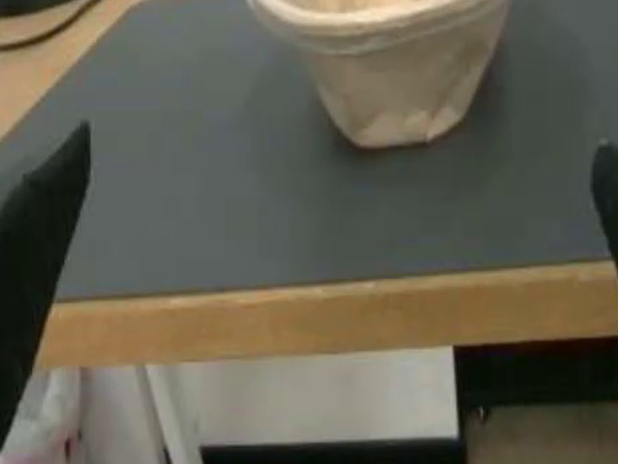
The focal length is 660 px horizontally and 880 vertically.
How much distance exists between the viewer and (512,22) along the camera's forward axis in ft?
1.350

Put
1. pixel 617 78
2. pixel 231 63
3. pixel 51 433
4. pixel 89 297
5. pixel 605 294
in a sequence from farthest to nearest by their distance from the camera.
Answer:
pixel 51 433
pixel 231 63
pixel 617 78
pixel 89 297
pixel 605 294

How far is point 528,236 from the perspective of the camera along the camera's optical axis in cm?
25.7

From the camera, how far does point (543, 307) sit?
24.7 cm

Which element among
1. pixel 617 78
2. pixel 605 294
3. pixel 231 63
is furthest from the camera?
pixel 231 63

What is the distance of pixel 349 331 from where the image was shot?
0.264 metres

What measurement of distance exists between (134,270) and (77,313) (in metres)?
0.028

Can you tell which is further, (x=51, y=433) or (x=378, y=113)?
(x=51, y=433)

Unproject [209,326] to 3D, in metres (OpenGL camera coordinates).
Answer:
(-0.041, -0.029, -0.273)

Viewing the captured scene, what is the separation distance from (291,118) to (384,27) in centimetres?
12.9

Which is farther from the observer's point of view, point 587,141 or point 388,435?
point 388,435

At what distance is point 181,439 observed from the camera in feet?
3.799

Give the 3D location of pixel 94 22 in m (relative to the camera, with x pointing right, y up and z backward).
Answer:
(-0.200, 0.147, -0.595)

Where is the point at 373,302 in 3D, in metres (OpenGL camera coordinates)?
(0.025, -0.020, -0.256)

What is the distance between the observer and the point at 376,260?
0.264 m

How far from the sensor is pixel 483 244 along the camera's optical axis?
0.258m

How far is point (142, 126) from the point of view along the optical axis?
396mm

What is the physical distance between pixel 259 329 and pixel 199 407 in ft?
3.182

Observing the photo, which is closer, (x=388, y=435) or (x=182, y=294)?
(x=182, y=294)

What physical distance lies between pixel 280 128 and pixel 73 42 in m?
0.282

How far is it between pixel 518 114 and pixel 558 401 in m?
1.009

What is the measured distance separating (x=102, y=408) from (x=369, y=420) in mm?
479

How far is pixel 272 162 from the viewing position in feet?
1.096
